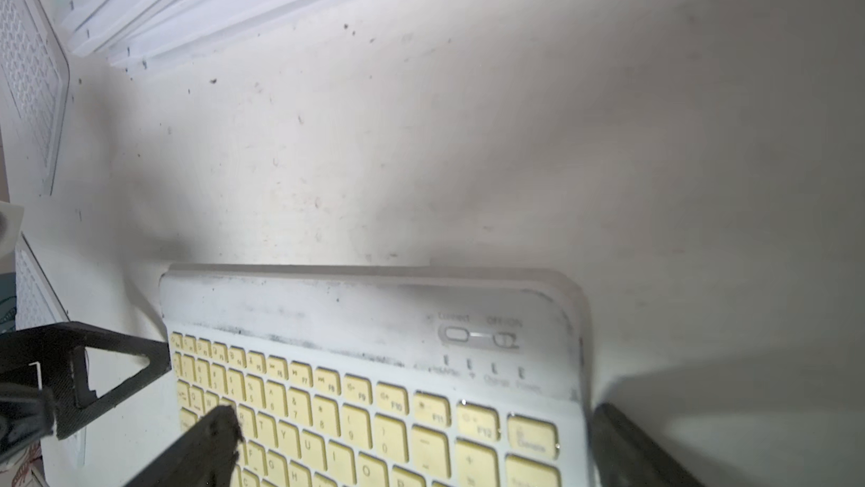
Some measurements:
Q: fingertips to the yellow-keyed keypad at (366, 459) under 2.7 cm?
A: no
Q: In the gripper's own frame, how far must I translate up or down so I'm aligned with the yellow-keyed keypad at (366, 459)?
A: down by 4.8 cm
